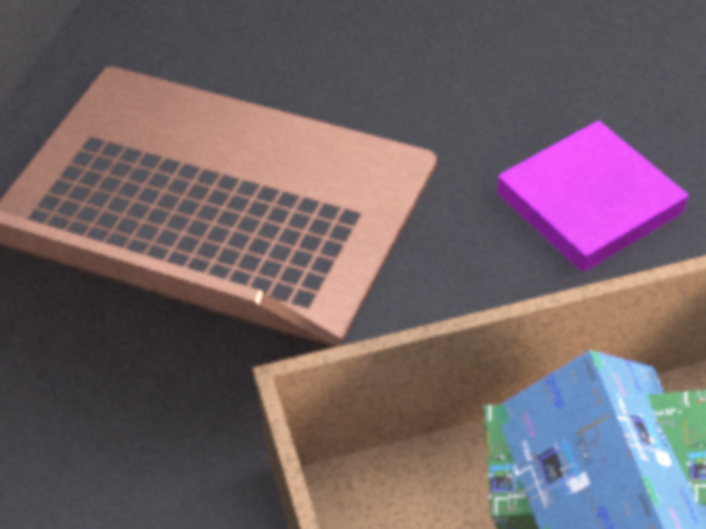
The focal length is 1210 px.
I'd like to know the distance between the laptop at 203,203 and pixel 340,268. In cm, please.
14.0 cm
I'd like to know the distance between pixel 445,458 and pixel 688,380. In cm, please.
20.0 cm
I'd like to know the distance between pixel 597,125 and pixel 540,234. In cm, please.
12.3 cm
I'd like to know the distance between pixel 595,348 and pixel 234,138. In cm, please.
39.9 cm
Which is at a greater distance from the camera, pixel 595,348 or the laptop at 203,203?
The laptop at 203,203
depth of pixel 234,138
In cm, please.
109.8 cm
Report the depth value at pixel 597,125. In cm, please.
107.8 cm
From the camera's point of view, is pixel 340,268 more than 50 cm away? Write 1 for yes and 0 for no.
1
